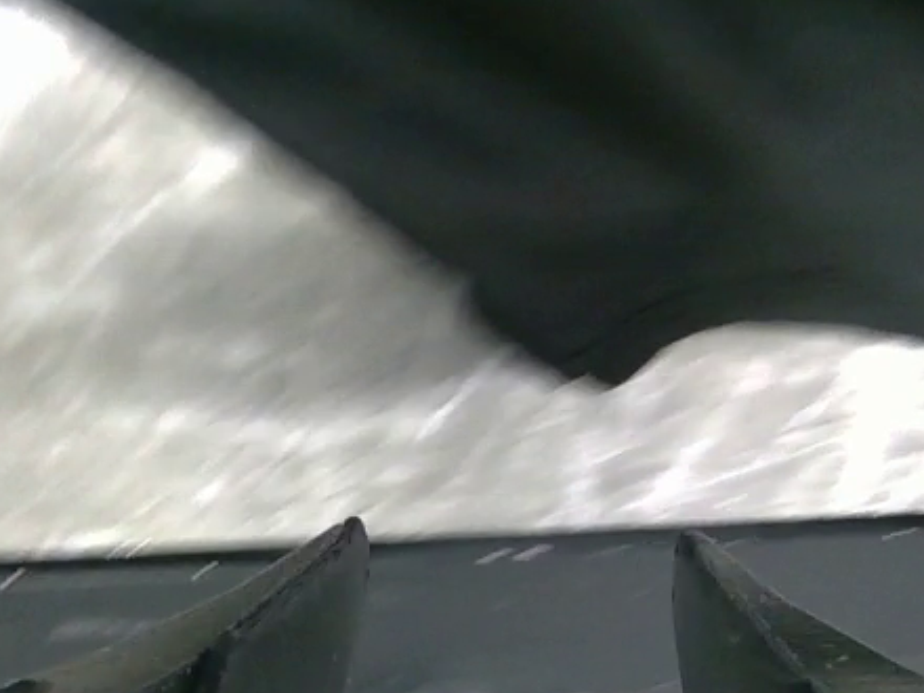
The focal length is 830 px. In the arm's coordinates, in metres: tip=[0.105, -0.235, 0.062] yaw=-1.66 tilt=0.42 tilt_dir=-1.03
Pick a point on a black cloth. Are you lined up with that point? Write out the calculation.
Black cloth: pixel (664, 139)
Spot straight below the gripper: (449, 390)
Offset right in the picture ≈ 0.047 m
Offset up in the picture ≈ 0.053 m
Picture right, in the arm's axes = (cos(yaw), sin(yaw)) = (cos(-1.66), sin(-1.66)) = (-0.089, -0.996)
Picture up, in the arm's axes = (-sin(yaw), cos(yaw)) = (0.996, -0.089)
Move = offset right × picture right + offset up × picture up = 0.047 × (-0.089, -0.996) + 0.053 × (0.996, -0.089) = (0.049, -0.052) m
New position = tip + move = (0.105, -0.235) + (0.049, -0.052) = (0.154, -0.287) m
Length of the move = √(0.049² + (-0.052)²) = 0.071 m
Lined up (within 0.02 m)? 0.071 ≥ 0.02, so no
